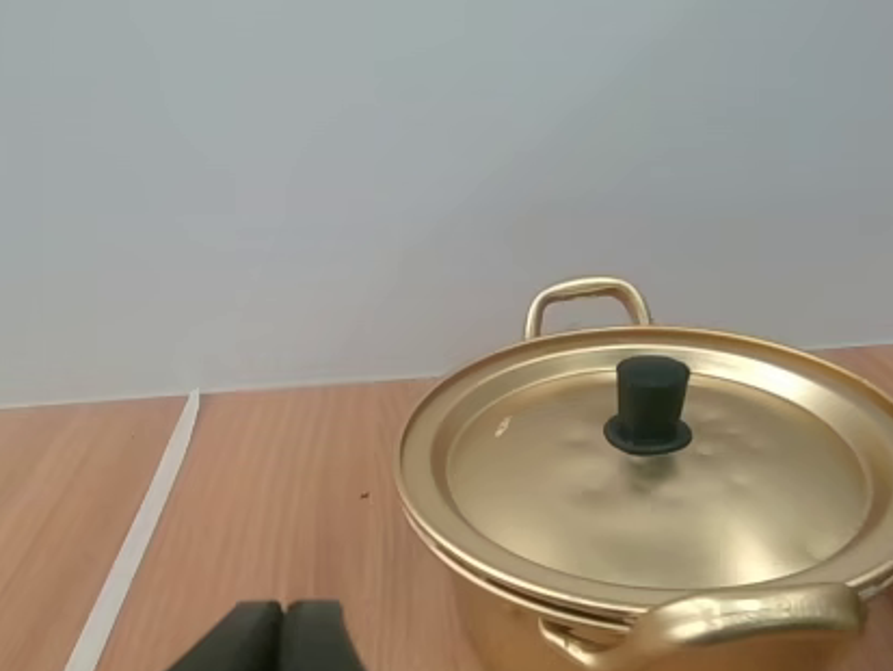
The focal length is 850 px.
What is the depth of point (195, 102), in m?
0.419
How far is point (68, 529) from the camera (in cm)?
40.2
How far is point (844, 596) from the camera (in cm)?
18.5
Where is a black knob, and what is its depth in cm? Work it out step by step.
Location: (645, 429)
Endpoints: (648, 356), (648, 453)
Apparent size = 453 − 356 = 97 px
Actual size ≈ 3.1 cm
Distance from the camera = focal length × actual size ÷ apparent size = 850 × 3.1 ÷ 97 = 27.2 cm
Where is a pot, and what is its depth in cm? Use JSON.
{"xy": [669, 511], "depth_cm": 24.8}
